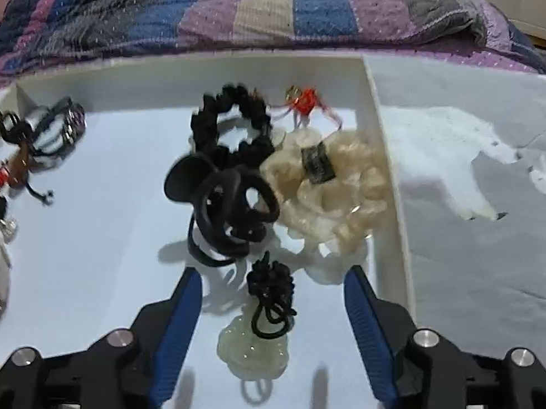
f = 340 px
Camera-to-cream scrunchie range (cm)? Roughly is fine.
18
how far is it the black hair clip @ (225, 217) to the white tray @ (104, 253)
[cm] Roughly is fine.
9
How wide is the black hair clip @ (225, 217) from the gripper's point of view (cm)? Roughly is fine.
4
